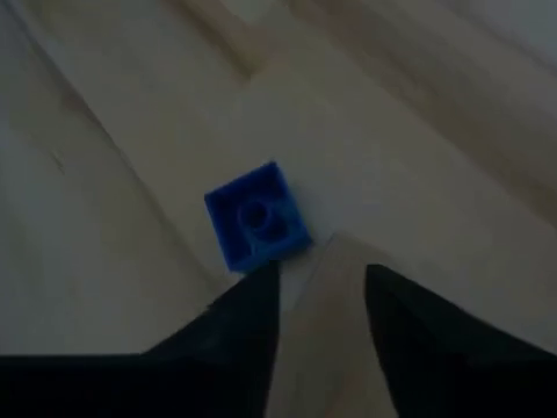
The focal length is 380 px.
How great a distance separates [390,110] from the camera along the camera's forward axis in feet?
0.538

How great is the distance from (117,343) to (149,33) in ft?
0.548

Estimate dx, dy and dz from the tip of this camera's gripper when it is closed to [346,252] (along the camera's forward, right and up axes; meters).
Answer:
(0.044, 0.013, 0.001)

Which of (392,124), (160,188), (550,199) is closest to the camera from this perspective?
(550,199)

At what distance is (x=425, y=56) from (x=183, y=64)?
12.2 cm

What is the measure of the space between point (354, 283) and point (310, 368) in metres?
0.037

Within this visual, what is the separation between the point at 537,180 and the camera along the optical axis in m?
0.140

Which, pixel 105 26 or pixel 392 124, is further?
pixel 105 26

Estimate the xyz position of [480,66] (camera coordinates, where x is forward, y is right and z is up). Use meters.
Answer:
(0.158, 0.087, 0.061)

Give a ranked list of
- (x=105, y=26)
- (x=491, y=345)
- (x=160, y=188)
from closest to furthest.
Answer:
(x=491, y=345)
(x=160, y=188)
(x=105, y=26)

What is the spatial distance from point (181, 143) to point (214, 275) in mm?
69

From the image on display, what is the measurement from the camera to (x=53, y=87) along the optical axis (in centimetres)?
22.5

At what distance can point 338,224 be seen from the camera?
6.16 inches

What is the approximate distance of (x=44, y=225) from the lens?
0.198 metres

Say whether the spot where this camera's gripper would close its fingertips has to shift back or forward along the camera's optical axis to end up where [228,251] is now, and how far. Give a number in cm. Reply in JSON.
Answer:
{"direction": "forward", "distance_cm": 3.3}

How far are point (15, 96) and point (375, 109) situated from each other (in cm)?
21.4

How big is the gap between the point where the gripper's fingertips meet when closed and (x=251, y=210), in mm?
49

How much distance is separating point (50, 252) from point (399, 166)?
6.86 inches

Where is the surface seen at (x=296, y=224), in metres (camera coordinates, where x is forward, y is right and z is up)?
(0.141, 0.007, -0.006)

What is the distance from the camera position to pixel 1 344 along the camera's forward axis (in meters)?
0.185

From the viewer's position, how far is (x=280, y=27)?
193 mm

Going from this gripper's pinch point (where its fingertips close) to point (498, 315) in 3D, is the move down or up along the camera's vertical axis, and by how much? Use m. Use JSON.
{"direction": "down", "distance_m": 0.019}

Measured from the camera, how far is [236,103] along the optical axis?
187 millimetres

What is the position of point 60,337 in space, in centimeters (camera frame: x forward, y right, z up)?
(17.7, -10.1, -6.0)

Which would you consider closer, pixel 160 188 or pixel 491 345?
pixel 491 345

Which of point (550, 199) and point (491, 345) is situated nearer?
point (491, 345)

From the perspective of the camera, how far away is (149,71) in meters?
0.209
